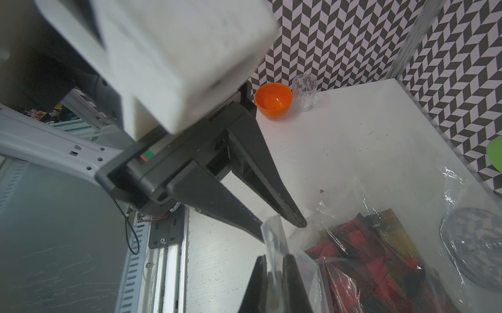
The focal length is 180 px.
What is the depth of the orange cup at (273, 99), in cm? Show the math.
True span ~ 11.6 cm
Edge pixels: (273, 82), (273, 118)
Span in pixels = 118 - 82 = 36 px
Depth = focal length * true span / span in pixels = 180 * 11.6 / 36 = 58.0 cm
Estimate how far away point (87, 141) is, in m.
0.304
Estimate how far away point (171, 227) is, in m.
0.397
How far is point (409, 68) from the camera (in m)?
0.587
